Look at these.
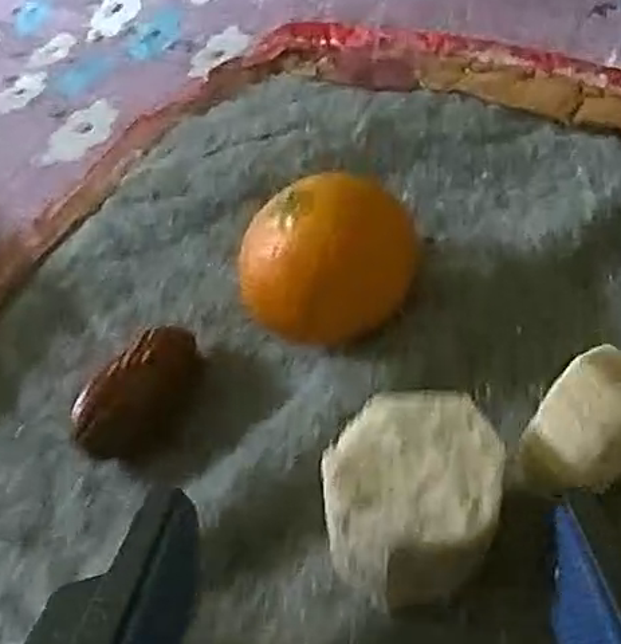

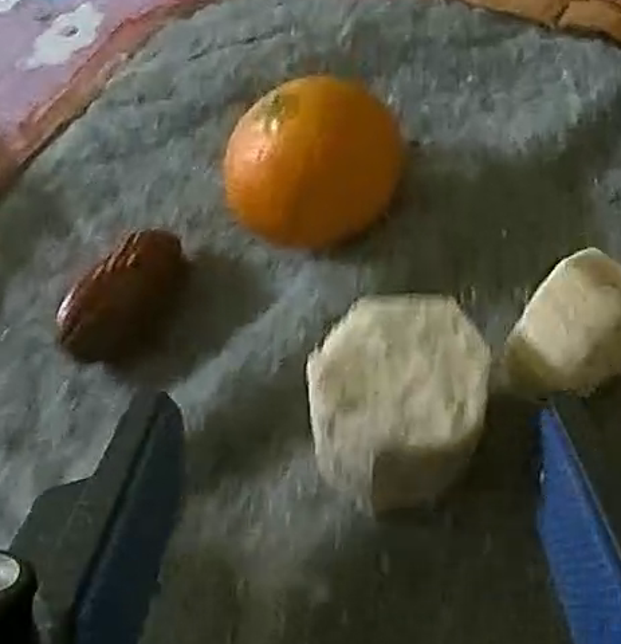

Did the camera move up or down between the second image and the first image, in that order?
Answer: up
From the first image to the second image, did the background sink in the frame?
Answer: no
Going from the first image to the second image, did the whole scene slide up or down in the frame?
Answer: up
